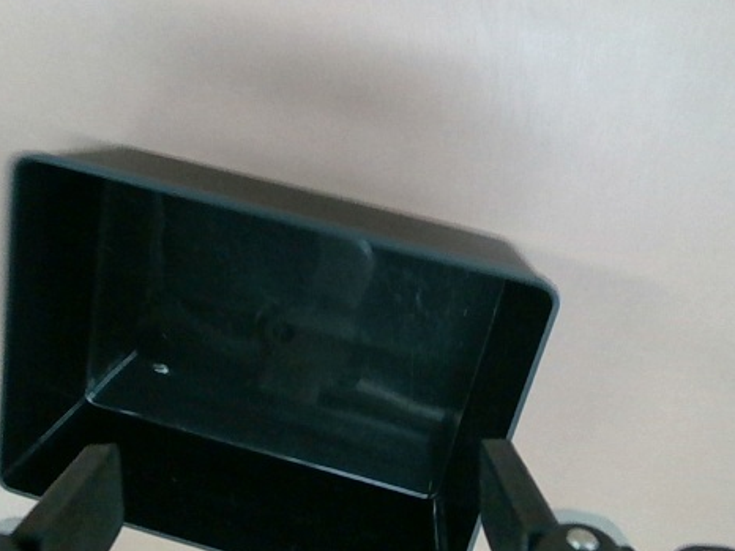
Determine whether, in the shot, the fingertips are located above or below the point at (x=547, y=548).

above

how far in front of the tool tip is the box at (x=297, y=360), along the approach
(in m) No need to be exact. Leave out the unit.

0.31

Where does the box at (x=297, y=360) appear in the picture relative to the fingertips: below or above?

above

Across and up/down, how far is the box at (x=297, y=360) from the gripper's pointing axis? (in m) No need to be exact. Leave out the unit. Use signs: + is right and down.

(-0.02, 0.08)

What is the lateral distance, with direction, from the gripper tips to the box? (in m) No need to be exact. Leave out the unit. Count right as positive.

-0.02

